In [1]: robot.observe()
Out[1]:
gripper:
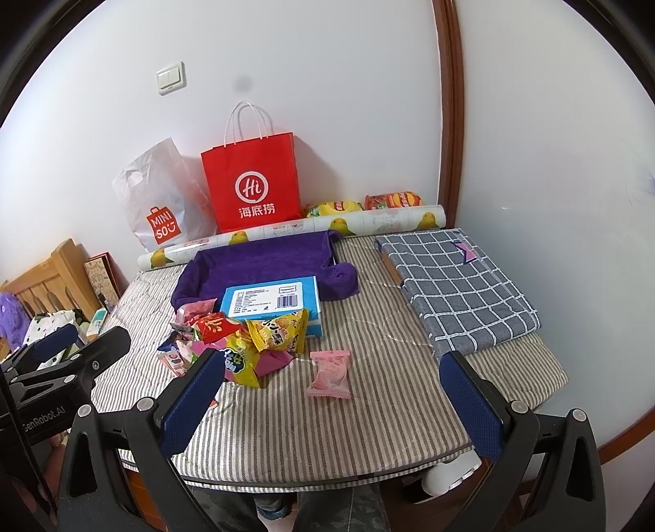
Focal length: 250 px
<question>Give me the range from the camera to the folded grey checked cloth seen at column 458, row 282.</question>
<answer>about 16.8 inches</answer>
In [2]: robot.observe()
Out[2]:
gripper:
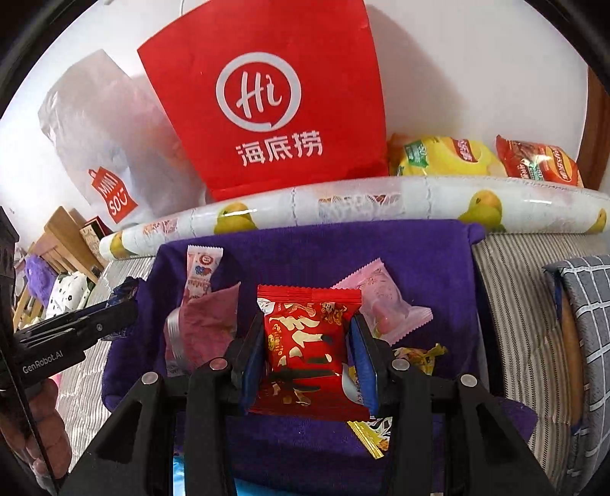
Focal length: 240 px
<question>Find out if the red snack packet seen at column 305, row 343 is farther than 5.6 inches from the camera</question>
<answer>no</answer>
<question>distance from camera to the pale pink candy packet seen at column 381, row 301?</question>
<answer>about 6.2 inches</answer>
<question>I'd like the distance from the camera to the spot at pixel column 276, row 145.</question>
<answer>about 8.5 inches</answer>
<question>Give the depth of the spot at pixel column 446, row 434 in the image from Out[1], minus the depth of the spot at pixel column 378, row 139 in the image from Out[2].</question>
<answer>1.4 inches</answer>
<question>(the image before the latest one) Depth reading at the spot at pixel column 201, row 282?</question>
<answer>about 19.8 inches</answer>
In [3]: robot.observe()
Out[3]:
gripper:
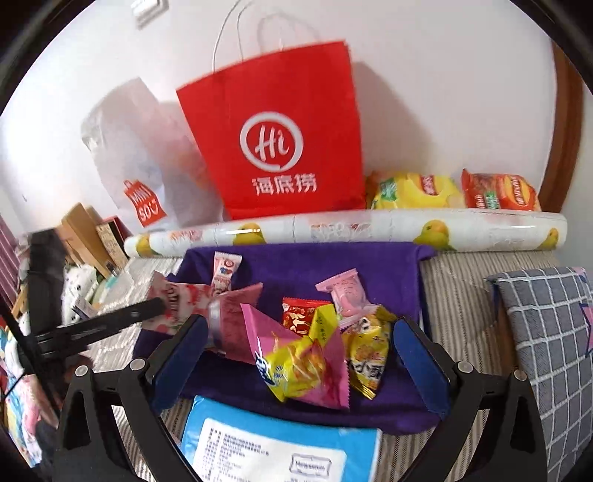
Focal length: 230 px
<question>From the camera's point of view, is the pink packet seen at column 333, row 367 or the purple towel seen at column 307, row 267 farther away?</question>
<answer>the purple towel</answer>
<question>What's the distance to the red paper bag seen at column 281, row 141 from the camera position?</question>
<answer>about 10.2 inches</answer>
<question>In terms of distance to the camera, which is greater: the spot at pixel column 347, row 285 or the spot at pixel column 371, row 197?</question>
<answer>the spot at pixel column 371, row 197</answer>
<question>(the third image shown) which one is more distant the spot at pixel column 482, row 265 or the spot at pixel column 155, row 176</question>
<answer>the spot at pixel column 155, row 176</answer>
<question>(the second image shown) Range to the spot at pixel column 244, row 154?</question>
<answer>about 9.0 inches</answer>
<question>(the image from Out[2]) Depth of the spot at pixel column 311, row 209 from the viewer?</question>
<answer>about 8.1 inches</answer>
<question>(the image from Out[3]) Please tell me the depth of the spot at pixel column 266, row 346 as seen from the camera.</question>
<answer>about 6.3 inches</answer>
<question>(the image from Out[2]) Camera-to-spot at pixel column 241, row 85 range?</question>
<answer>about 6.4 inches</answer>
